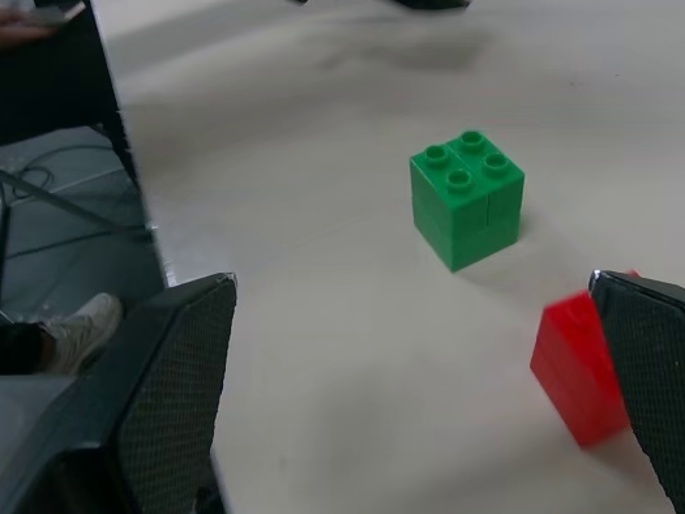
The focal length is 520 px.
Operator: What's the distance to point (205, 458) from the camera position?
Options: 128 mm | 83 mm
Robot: 83 mm
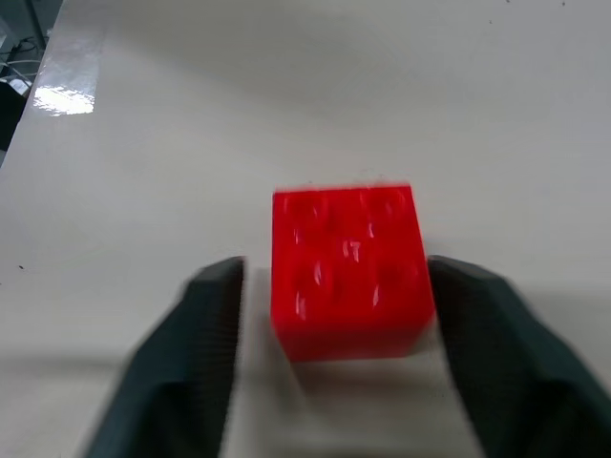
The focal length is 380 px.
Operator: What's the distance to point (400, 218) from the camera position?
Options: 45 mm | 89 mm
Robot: 89 mm
